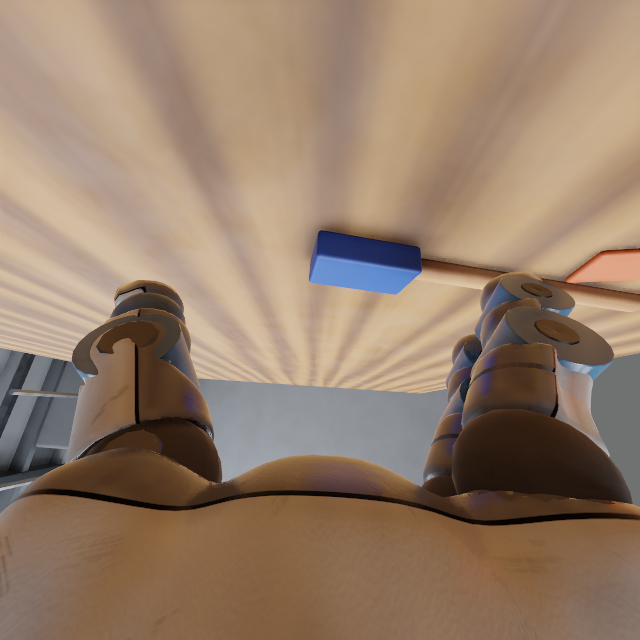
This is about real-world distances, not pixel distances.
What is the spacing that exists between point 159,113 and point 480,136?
10.2 cm

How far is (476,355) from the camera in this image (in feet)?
0.34

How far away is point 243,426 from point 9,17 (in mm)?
3296

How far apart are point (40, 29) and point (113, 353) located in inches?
3.27

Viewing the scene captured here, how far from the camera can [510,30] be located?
60 mm

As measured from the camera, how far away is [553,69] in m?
0.07

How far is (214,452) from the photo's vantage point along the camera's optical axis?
6.1 cm

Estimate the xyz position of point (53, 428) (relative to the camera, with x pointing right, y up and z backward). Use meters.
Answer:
(-2.105, -0.857, -2.077)

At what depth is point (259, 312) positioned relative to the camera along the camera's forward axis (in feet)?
0.83

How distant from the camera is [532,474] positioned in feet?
0.13

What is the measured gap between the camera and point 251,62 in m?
0.07

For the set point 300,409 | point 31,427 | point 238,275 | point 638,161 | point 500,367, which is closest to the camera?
point 500,367

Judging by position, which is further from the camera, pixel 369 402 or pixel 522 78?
pixel 369 402

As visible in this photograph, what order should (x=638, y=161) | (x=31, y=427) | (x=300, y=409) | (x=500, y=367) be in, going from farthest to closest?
(x=300, y=409) > (x=31, y=427) > (x=638, y=161) > (x=500, y=367)

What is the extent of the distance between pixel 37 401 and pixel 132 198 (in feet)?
10.08

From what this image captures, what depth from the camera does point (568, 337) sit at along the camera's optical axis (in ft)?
0.21

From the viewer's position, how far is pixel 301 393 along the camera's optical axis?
310.3 cm

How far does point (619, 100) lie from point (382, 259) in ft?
0.27

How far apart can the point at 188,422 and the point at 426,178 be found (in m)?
0.11

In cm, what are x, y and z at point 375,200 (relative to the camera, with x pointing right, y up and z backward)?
(2.3, 5.0, -11.1)

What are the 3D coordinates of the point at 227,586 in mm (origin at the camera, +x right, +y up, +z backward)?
(-9, -25, -25)

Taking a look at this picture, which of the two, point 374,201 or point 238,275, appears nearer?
point 374,201

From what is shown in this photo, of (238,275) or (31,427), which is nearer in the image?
(238,275)
